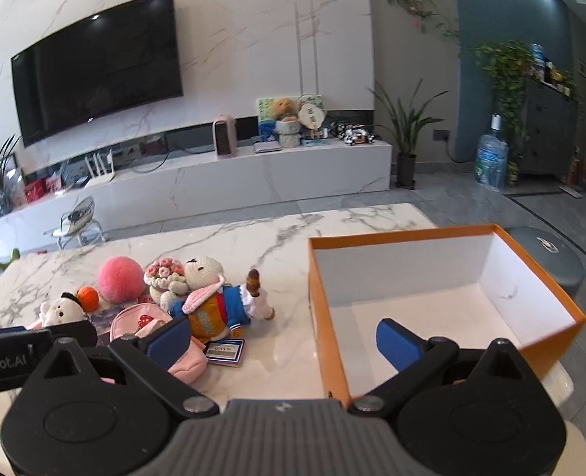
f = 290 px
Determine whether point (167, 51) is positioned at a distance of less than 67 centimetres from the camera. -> Nope.
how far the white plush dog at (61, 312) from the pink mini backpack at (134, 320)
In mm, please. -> Looks like 146 millimetres.
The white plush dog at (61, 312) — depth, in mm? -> 313 millimetres or so.
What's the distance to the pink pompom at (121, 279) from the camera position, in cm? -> 38.4 centimetres or so.
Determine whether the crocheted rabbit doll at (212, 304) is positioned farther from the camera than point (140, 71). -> Nope.
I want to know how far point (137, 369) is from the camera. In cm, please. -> 6.6 centimetres from the camera.
